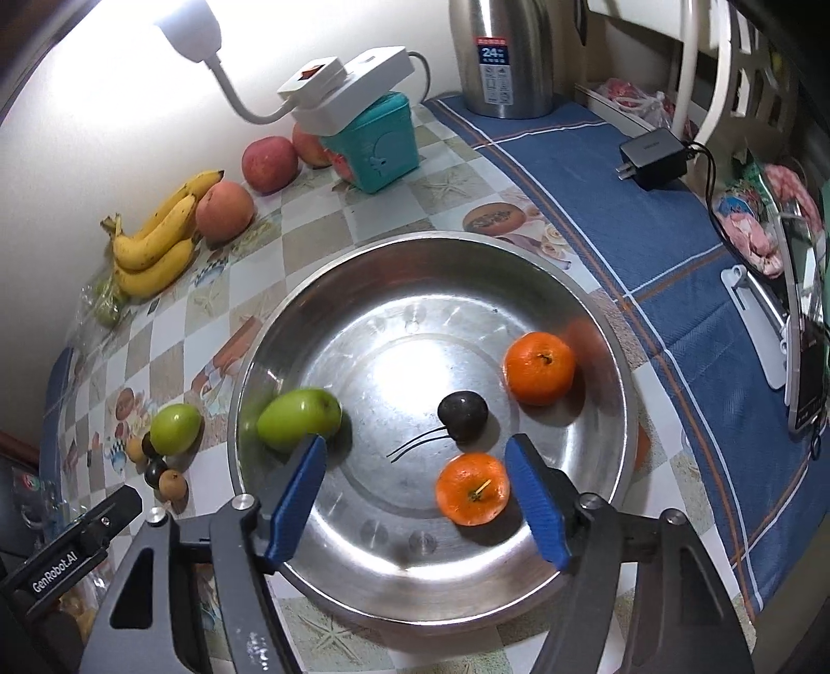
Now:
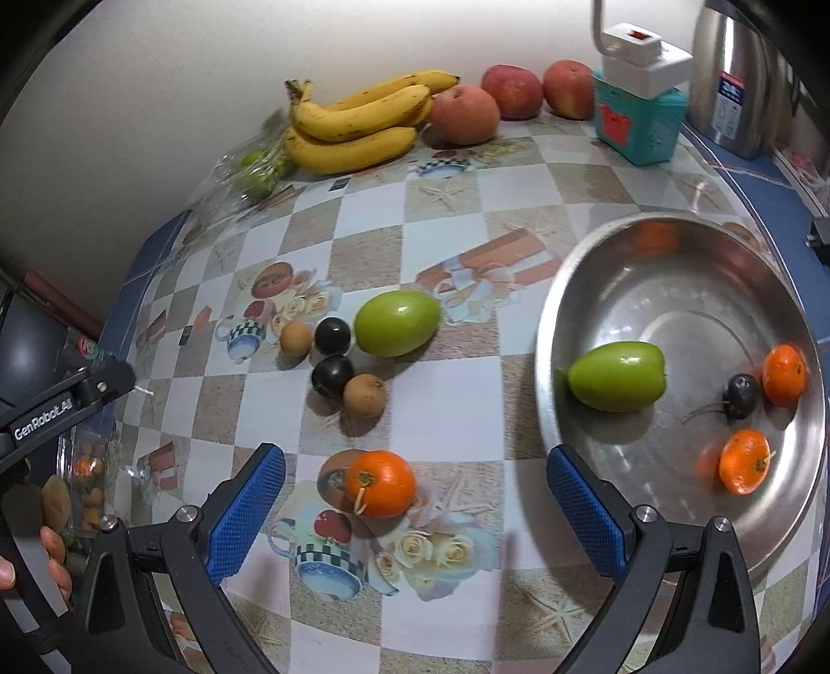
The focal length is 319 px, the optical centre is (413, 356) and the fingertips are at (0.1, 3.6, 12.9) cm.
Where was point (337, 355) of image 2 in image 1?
[156, 459]
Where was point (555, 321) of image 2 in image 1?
[243, 395]
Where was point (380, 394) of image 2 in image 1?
[177, 482]
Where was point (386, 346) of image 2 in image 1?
[172, 447]
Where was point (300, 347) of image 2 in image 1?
[138, 457]
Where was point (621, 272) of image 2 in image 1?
[323, 326]
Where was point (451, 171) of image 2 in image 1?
[215, 274]
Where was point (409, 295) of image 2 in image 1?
[179, 405]
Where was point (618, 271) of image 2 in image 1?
[320, 325]
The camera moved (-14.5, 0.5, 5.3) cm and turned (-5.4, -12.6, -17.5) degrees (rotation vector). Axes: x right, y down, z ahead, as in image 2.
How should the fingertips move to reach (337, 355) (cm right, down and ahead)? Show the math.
Same point in image 1: (156, 459)
Lens distortion: too large to triangulate
Depth by eye: about 19.9 cm
Right of the camera: about -4.9 cm
Down from the camera: about 0.0 cm
Offset = (right, down, depth) - fingertips = (-4.9, 0.0, 19.9) - (0.1, 3.6, 12.9) = (-5.0, -3.6, 7.0) cm
Would closing now pinch that exact spot? no
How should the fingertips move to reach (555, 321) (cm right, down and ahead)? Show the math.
Same point in image 1: (243, 395)
Lens distortion: too large to triangulate
Depth by eye: about 15.0 cm
Right of the camera: about 7.2 cm
Down from the camera: about -1.8 cm
Offset = (right, down, depth) - fingertips = (7.2, -1.8, 15.0) - (0.1, 3.6, 12.9) = (7.1, -5.4, 2.1) cm
Would closing now pinch that exact spot? no
